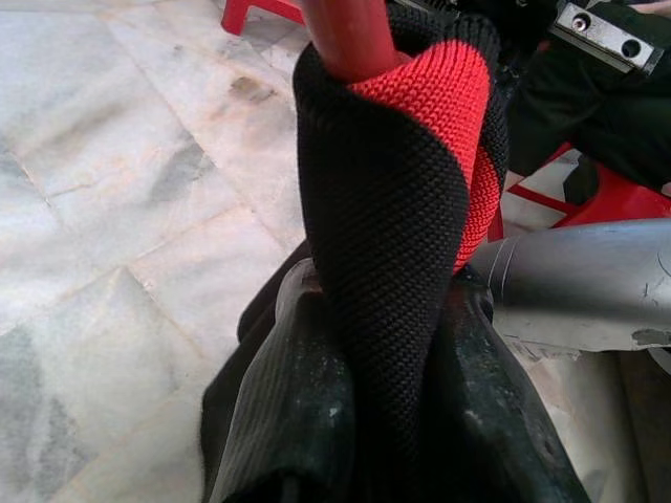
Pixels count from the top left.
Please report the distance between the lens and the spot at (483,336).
6.3 cm.
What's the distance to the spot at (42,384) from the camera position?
65.6 cm.
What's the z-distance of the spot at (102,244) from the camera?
78.0 cm.
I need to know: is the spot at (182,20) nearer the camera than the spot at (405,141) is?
No.
